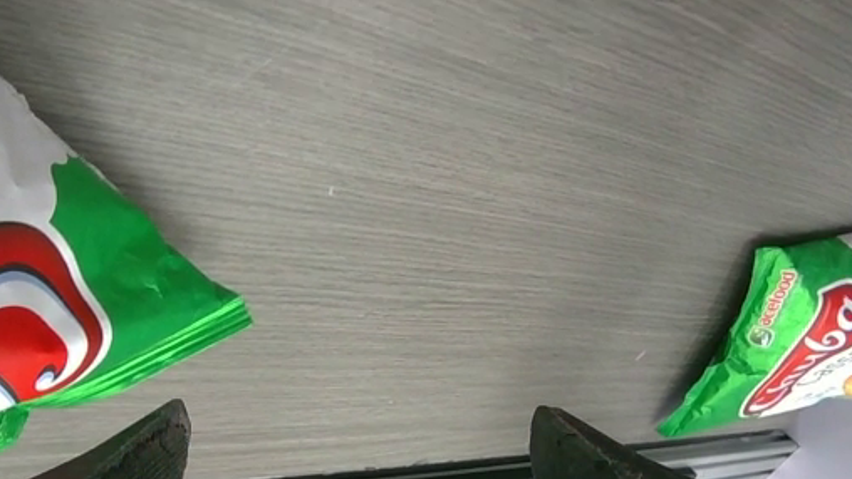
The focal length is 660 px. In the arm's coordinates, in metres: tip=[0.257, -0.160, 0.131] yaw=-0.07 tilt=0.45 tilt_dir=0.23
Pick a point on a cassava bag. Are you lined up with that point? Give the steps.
Cassava bag: pixel (7, 287)
Where the gripper would land: (223, 173)
Gap right in the image ≈ -0.066 m
Gap up in the image ≈ 0.018 m (as if seen from straight overhead; perspective puts the point's pixel below the landing spot)
Image right, in the arm's axes = (cos(yaw), sin(yaw)) = (cos(-0.07), sin(-0.07)) = (0.998, -0.070)
Image up, in the arm's axes = (-sin(yaw), cos(yaw)) = (0.070, 0.998)
Move = gap right × image right + gap up × image up = -0.066 × (0.998, -0.070) + 0.018 × (0.070, 0.998) = (-0.065, 0.023) m
Goal = tip + move = (0.257, -0.160) + (-0.065, 0.023) = (0.192, -0.137) m
Distance to move = √((-0.065)² + 0.023²) = 0.069 m
Lined up (within 0.02 m)? 0.069 ≥ 0.02, so no
